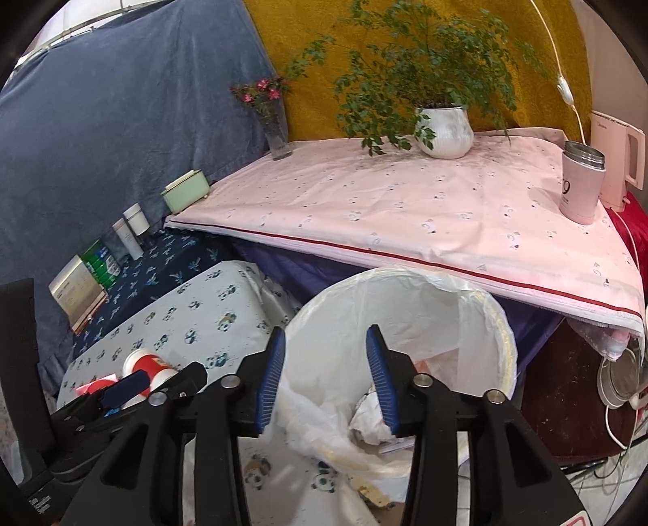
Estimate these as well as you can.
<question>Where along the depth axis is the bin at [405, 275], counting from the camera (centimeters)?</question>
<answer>Somewhere near 31.3 cm.</answer>
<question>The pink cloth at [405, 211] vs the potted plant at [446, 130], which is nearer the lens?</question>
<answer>The pink cloth, I think.</answer>
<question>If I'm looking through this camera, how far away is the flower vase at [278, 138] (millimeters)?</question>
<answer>I'd say 1003 mm.</answer>
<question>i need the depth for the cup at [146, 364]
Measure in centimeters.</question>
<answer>I'd say 24.5 cm.</answer>
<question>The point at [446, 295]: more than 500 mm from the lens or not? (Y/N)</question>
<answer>N</answer>
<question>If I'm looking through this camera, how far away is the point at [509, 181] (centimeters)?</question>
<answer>38.6 cm.</answer>
